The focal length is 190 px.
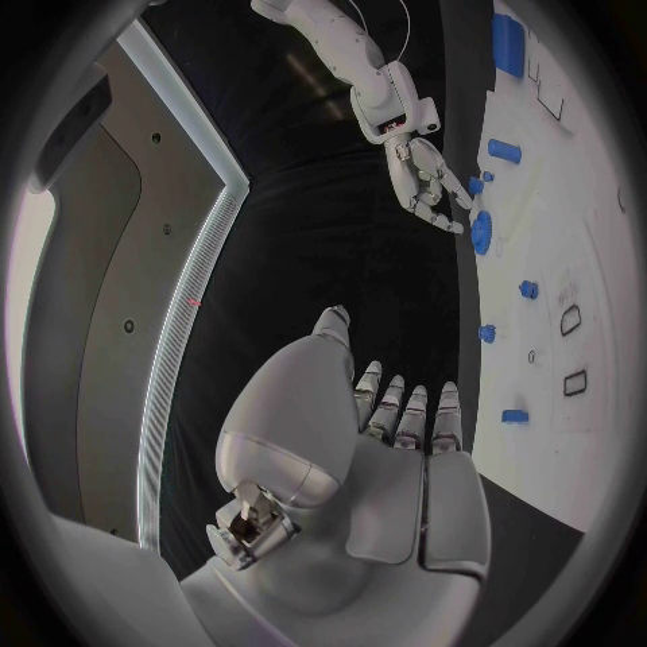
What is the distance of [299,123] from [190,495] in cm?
202.0

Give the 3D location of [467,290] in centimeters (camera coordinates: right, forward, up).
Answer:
(28.0, 30.3, 5.4)

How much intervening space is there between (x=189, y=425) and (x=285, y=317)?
2.915 ft

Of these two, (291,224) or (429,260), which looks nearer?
(429,260)

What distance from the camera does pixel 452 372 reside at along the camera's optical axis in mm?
517

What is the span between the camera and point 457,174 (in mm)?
333

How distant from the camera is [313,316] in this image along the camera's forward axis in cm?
79.8

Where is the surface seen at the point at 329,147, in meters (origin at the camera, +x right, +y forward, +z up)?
(0.023, 1.023, 0.947)

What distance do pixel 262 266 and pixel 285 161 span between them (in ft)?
2.575

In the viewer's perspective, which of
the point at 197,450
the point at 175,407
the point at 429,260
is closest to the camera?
the point at 429,260

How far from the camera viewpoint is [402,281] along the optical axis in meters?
0.686

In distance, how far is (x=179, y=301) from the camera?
116.0cm

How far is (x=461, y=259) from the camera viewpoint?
1.117 feet

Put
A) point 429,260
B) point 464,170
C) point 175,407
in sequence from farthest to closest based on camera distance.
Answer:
point 175,407, point 429,260, point 464,170

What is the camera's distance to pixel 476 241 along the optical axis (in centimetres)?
22.1

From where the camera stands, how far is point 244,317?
980 mm

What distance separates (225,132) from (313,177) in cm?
89.7

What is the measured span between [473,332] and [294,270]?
0.825 metres

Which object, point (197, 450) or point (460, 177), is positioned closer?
point (460, 177)

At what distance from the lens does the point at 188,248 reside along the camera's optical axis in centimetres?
119.8

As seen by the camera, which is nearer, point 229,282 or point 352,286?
point 352,286

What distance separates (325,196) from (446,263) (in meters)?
0.756

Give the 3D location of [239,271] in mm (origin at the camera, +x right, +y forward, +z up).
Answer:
(-584, 1147, 285)
